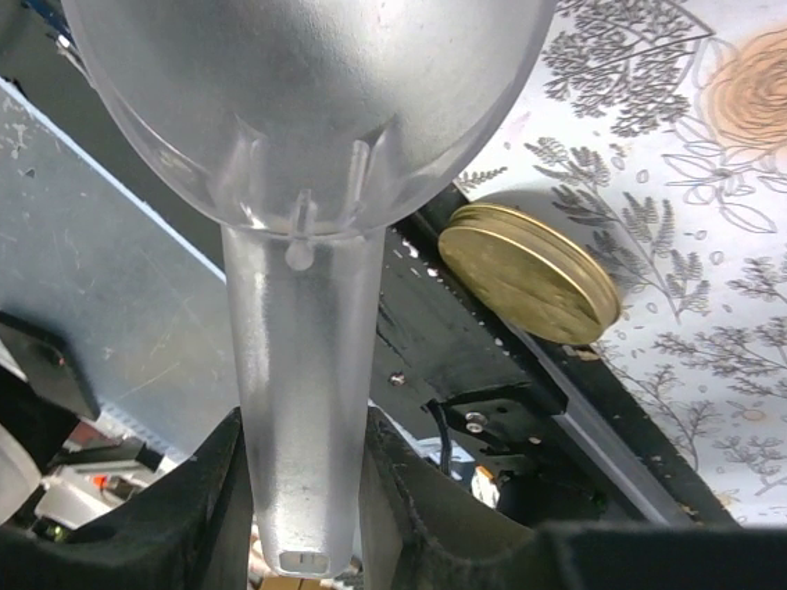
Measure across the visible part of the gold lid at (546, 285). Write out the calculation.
Real size ≈ 7.9 cm
Edge pixels: (449, 223), (610, 327)
Apparent size = √((610 - 449)² + (327 - 223)²) = 192 px
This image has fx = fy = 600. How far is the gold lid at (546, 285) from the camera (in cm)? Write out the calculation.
Depth = focal length × real size / apparent size = 600 × 7.9 / 192 = 24.7 cm
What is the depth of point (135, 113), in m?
0.076
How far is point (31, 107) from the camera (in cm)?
31.3
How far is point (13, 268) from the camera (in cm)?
47.9
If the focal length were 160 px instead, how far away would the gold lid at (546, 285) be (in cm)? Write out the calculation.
Depth = focal length × real size / apparent size = 160 × 7.9 / 192 = 6.6 cm
